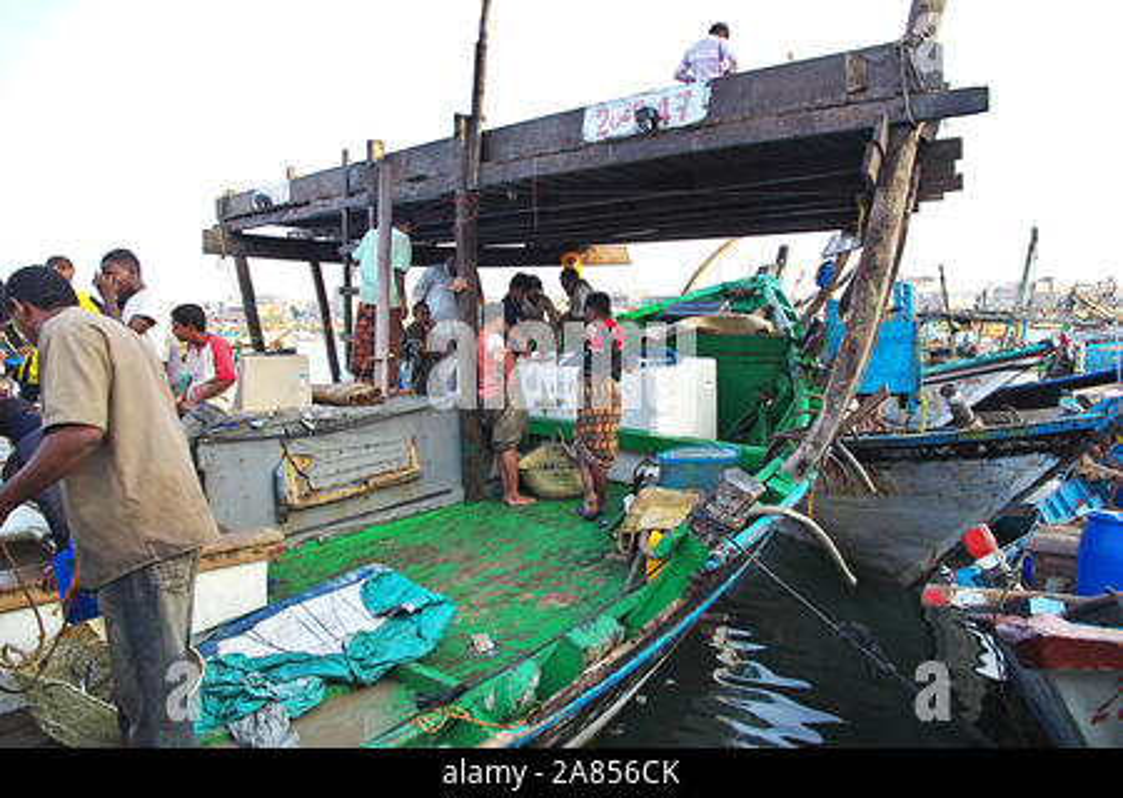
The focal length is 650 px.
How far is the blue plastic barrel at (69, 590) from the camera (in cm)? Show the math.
Endpoints: (64, 549), (85, 622)
True size ≈ 31.0 cm
Apparent size = √((85 - 64)² + (622 - 549)²) = 76 px
Distance = focal length × true size / apparent size = 650 × 31.0 / 76 = 265.1 cm
